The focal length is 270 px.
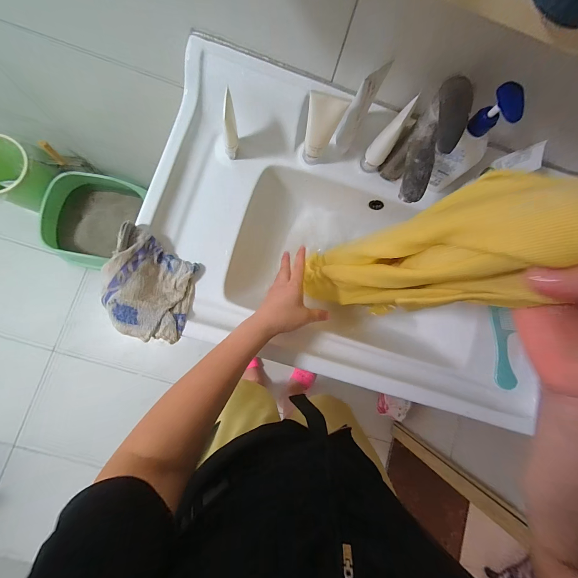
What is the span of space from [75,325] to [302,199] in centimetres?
118.1

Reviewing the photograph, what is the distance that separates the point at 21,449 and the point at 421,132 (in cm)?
178.1

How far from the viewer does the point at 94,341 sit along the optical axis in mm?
1183

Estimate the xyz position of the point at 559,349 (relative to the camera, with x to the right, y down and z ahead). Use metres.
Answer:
(0.168, 0.037, 0.168)

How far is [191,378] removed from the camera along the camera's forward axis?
0.324 metres

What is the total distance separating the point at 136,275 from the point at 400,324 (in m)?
0.511

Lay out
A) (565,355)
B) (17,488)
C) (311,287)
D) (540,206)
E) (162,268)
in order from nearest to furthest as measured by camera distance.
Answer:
(540,206) → (565,355) → (162,268) → (311,287) → (17,488)

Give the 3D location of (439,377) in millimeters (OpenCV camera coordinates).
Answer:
(282, 166, 506)

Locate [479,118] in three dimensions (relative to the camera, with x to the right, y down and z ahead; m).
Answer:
(0.271, -0.243, 0.385)

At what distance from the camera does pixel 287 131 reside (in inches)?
19.74

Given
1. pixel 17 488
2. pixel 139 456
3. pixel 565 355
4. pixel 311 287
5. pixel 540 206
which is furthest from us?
pixel 17 488

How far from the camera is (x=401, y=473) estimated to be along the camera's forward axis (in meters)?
1.472

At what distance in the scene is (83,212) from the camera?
1.234 m

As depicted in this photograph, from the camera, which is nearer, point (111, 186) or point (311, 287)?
point (311, 287)

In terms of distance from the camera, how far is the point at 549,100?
0.459m

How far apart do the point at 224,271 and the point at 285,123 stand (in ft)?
0.957

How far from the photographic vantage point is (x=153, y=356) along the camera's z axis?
1227mm

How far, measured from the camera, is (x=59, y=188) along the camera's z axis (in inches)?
43.59

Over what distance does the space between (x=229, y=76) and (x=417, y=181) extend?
36.1 cm

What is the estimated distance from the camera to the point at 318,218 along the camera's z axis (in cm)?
61.2

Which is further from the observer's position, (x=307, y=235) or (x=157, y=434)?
(x=307, y=235)

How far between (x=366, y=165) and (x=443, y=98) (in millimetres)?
186

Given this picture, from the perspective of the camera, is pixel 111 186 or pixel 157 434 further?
pixel 111 186
